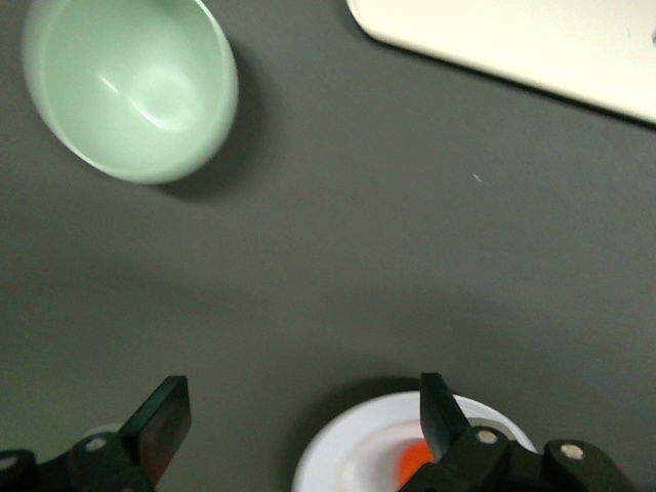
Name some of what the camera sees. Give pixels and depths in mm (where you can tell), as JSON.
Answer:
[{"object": "orange", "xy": [413, 462]}, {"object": "plate", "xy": [355, 456], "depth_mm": 359}]

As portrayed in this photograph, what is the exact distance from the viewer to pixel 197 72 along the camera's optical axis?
0.30 m

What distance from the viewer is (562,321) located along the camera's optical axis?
34.8 centimetres

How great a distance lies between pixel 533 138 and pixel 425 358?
0.21 m

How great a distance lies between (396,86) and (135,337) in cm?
31.7

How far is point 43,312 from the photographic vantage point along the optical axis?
1.187 ft

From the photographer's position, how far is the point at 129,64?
1.007ft

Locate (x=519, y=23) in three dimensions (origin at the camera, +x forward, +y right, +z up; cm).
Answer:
(29.4, 14.0, 17.0)

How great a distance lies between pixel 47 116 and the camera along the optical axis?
0.27 m

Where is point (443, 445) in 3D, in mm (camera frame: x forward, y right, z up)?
(120, 34, -59)

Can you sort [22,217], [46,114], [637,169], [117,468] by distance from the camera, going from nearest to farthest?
[117,468] < [46,114] < [637,169] < [22,217]

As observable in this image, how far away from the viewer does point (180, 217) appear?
1.113 ft

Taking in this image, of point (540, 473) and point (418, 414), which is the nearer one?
point (540, 473)

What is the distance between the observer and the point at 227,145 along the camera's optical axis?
323 millimetres

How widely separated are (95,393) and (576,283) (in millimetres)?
452

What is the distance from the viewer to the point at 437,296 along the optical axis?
0.35 meters

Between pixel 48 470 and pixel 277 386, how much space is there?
277 millimetres

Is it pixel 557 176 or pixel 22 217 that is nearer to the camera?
pixel 557 176
